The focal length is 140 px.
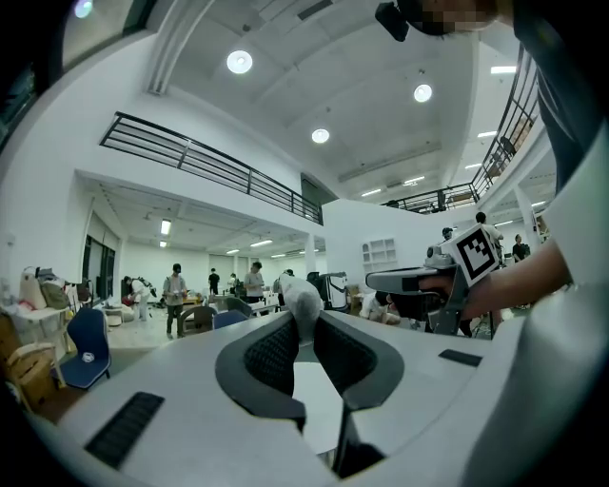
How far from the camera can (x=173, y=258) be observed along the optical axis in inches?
226.12

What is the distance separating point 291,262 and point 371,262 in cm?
555.2

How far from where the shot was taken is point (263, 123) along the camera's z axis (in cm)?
400.1

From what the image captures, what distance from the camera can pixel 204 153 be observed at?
251.7 cm

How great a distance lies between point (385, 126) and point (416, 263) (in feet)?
19.894

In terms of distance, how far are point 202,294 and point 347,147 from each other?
10.993m

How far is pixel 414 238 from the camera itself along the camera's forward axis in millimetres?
3881

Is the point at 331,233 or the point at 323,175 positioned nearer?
the point at 331,233

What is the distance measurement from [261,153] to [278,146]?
2.557 feet

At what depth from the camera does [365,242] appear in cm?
472.3

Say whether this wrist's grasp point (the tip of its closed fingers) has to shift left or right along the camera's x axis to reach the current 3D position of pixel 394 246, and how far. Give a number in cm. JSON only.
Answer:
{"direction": "right", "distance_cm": 280.9}

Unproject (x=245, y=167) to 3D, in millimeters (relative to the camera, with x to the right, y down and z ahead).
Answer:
(-1592, -1992, 3466)

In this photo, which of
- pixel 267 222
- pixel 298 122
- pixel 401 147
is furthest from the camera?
pixel 401 147

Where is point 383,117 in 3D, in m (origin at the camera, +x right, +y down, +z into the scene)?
(3.345, -5.305, 4.531)

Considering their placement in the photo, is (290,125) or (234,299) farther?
(290,125)

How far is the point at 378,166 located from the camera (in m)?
7.501

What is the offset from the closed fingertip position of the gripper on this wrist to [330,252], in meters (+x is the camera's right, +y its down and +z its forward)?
(0.979, 0.365, 5.420)

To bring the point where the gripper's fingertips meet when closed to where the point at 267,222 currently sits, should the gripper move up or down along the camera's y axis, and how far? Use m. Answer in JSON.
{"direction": "up", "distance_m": 0.571}

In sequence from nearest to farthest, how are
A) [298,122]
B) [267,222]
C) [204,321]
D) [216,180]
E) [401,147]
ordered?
[204,321], [216,180], [267,222], [298,122], [401,147]

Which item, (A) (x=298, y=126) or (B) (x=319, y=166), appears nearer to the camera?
(A) (x=298, y=126)

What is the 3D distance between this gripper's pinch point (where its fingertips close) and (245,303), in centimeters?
228.7

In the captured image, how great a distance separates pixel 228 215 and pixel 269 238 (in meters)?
2.528

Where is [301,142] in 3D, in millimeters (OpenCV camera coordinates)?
(-189, -4597, 5859)

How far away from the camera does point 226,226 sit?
13.937 ft

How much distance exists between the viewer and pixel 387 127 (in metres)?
5.060

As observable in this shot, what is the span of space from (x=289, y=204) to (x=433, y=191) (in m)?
6.776

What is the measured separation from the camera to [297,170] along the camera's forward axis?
19.129ft
